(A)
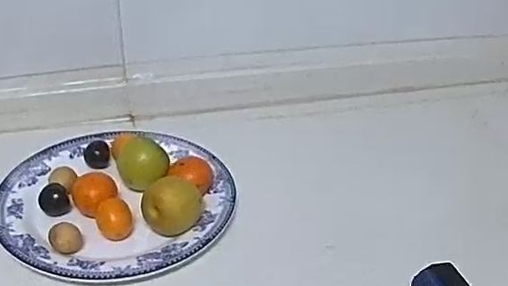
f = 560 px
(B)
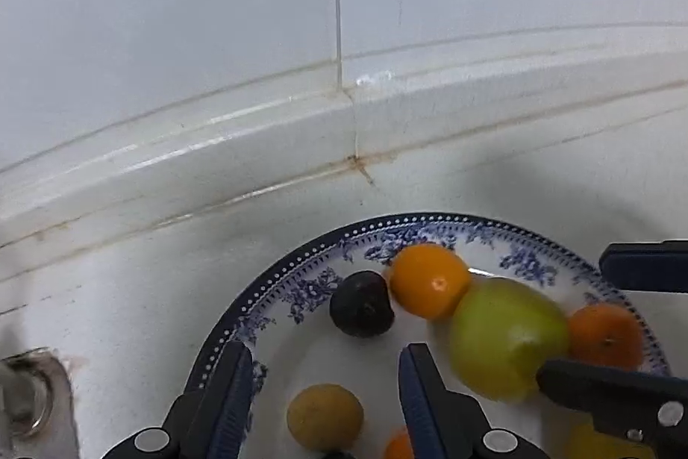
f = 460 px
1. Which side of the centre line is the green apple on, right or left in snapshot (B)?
right
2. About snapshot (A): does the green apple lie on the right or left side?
left
